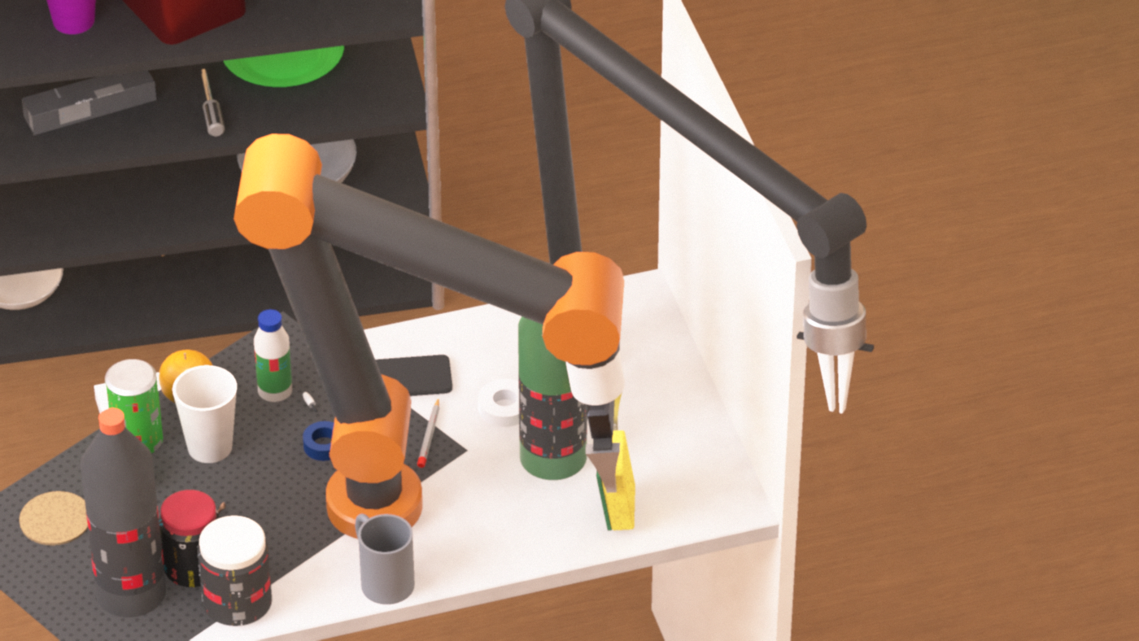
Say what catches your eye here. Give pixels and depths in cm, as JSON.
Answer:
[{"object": "can", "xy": [137, 399], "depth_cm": 516.6}, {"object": "coaster", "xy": [54, 518], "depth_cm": 515.9}]

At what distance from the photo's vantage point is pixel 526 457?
520.7cm

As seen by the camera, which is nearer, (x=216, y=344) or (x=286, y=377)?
(x=286, y=377)

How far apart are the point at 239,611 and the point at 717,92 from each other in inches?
34.66

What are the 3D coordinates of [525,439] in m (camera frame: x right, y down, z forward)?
(-0.057, 0.153, 5.188)

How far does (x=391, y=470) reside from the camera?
5.05 m

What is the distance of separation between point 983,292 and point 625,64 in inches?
67.25

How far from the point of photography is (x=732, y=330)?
17.031ft

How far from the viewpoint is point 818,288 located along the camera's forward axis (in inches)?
188.72

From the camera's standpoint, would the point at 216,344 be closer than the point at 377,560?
No

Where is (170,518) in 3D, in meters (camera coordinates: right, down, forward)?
(-0.496, 0.246, 5.013)

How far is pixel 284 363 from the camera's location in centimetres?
527.7

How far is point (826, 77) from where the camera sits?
687.9cm

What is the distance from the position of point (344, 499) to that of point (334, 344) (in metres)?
0.29

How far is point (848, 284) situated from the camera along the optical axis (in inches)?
188.67

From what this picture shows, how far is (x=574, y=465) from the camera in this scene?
520.9cm

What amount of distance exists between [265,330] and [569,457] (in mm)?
429

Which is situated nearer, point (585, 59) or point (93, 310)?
point (585, 59)
